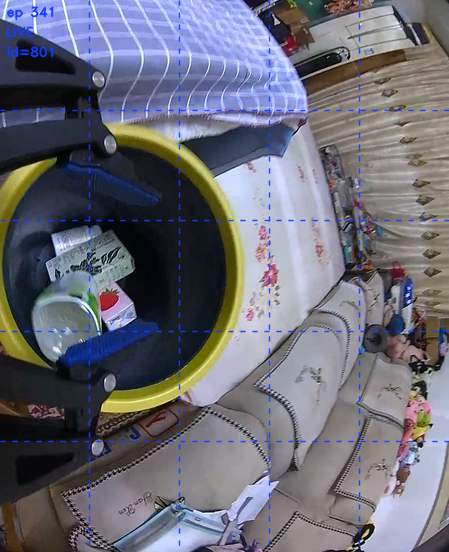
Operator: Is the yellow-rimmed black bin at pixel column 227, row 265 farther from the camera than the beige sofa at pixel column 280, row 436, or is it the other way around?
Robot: beige sofa
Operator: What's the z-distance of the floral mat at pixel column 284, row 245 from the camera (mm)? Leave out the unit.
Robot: 1265
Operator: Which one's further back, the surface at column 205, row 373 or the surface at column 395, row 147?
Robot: surface at column 395, row 147
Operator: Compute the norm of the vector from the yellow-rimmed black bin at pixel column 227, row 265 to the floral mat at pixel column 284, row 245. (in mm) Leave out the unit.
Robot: 1085
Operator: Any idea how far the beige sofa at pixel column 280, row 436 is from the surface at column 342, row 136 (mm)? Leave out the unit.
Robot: 2733
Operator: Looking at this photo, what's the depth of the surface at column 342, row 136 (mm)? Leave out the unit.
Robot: 2017
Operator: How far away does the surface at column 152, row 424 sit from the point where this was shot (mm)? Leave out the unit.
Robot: 720
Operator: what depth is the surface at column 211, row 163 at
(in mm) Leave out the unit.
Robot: 473
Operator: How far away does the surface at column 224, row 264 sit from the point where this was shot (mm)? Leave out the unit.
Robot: 245
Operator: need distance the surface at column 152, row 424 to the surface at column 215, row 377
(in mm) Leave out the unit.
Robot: 312
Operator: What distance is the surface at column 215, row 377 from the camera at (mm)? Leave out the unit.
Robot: 840
